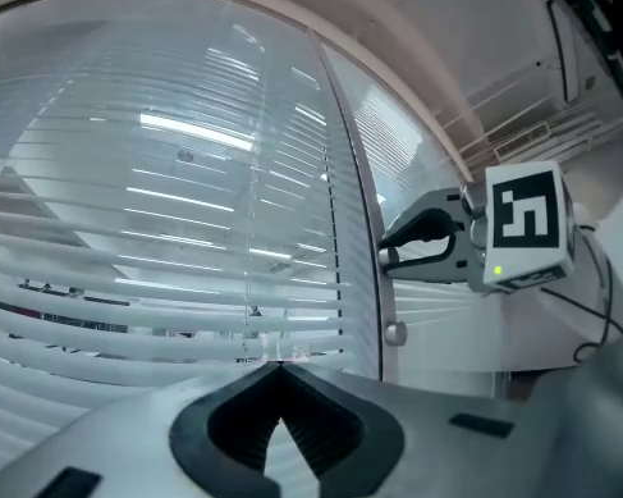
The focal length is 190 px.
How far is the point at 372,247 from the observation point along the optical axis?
0.263m

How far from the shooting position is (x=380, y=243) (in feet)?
0.867

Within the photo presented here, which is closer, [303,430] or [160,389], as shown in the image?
[303,430]

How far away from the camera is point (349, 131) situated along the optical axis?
0.344 metres

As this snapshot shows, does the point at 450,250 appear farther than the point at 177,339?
Yes

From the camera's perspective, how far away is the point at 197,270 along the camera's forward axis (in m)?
0.154

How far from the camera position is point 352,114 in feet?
1.250

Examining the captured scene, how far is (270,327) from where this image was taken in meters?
0.179

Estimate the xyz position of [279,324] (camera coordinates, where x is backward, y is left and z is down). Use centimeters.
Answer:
(-18.5, 3.1, 7.7)

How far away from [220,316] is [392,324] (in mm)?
199

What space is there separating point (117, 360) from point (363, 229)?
0.315 metres

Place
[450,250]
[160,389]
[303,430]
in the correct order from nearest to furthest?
[303,430] → [160,389] → [450,250]

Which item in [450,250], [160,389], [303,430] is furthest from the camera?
[450,250]

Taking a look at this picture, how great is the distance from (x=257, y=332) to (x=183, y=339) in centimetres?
7.1

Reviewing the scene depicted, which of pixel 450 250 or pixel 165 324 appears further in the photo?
pixel 450 250

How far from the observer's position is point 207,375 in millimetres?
133

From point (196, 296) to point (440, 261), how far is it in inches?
9.54

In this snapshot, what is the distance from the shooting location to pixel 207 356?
0.451 feet

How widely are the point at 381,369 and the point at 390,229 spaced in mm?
173

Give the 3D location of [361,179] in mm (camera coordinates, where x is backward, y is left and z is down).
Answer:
(-300, -80, -109)

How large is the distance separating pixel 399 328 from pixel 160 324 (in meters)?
0.257

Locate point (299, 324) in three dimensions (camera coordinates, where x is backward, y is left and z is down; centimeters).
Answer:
(-19.8, 1.1, 8.1)

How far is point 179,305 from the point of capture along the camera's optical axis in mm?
142
